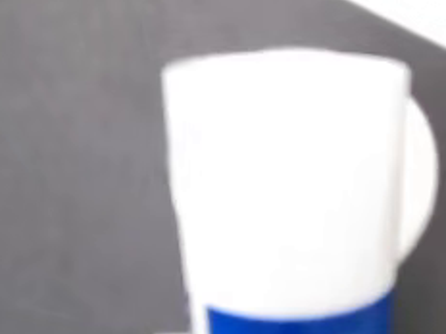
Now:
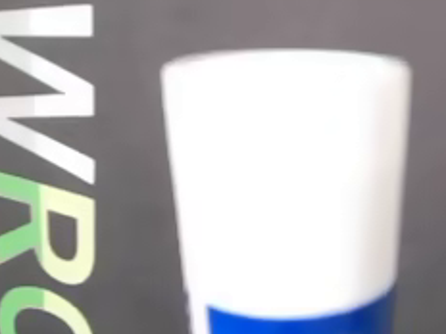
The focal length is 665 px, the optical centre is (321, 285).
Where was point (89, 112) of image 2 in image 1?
out of view
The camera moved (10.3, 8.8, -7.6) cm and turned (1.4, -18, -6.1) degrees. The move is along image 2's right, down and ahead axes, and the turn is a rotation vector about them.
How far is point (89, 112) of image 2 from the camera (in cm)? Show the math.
Match in image 1: out of view, so can't triangulate
Depth ≈ 19.2 cm
